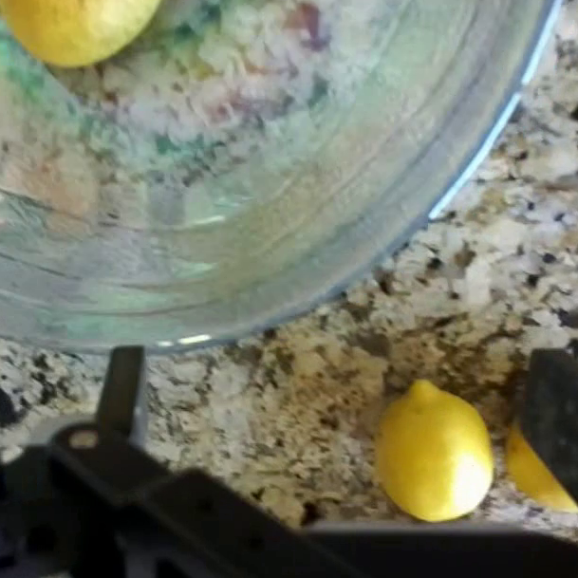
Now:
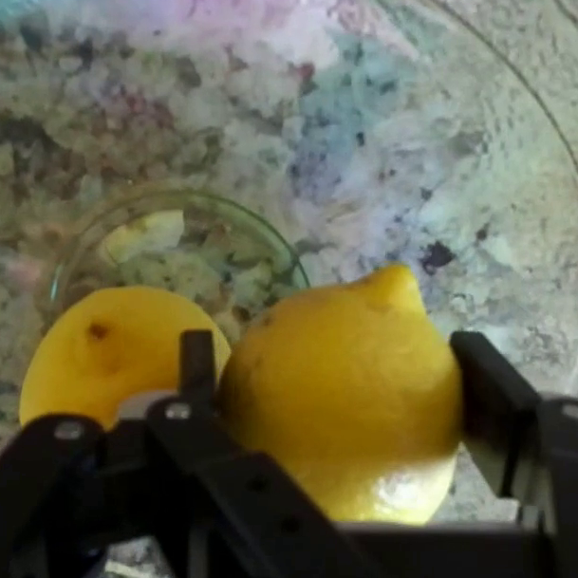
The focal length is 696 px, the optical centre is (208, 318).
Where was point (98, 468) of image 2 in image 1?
on the gripper
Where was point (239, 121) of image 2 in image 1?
out of view
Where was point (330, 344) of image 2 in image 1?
out of view
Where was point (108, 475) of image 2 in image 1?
on the gripper
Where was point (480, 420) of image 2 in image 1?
on the gripper
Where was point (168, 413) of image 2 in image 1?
on the gripper
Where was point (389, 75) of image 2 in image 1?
out of view
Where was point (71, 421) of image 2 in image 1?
on the gripper
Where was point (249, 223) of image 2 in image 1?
out of view
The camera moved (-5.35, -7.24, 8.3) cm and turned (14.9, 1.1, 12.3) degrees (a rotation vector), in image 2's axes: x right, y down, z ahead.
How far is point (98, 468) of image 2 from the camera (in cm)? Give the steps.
Same point in image 1: it moves with the camera, so can't triangulate
Depth by eye ≈ 11.4 cm
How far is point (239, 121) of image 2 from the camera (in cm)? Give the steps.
Same point in image 1: out of view, so can't triangulate
Depth by eye ≈ 21.7 cm
